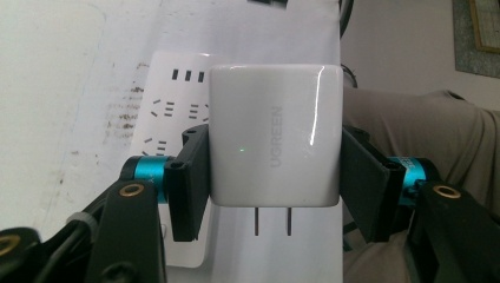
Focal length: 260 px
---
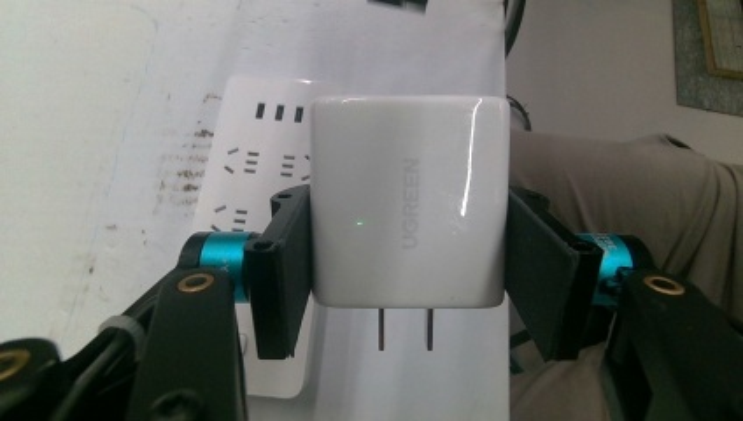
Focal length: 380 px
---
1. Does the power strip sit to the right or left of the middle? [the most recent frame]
Left.
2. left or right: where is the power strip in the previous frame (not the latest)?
Left.
